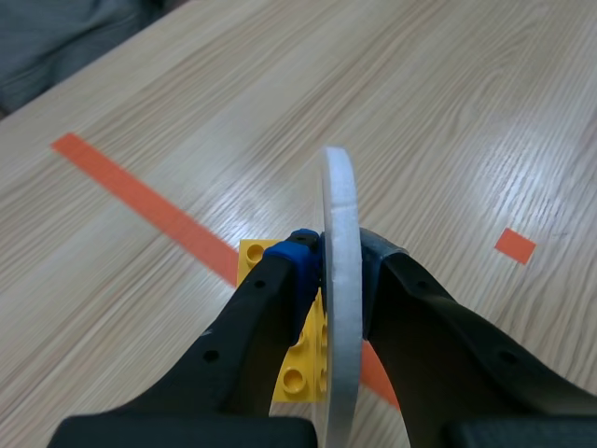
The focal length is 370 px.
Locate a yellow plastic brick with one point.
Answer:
(303, 358)

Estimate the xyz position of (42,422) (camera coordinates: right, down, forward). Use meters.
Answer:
(-0.138, 0.102, 0.194)

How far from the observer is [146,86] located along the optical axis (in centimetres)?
31.9

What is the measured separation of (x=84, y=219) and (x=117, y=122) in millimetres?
93

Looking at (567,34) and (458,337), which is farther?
(567,34)

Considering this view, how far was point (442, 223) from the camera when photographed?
233 mm

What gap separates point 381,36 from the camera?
0.33 m

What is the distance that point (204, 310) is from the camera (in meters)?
0.22

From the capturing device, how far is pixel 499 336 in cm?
7.0

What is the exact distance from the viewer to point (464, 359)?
0.226 ft

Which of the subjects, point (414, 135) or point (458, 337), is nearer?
point (458, 337)

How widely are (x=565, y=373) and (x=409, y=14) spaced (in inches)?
12.49

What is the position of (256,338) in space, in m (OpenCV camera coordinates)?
(-0.009, 0.022, 0.074)

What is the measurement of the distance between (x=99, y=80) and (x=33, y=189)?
0.392 ft

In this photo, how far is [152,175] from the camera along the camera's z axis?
0.27m

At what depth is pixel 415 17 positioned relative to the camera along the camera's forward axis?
0.34m

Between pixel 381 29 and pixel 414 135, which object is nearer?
pixel 414 135

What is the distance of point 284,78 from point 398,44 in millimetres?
106
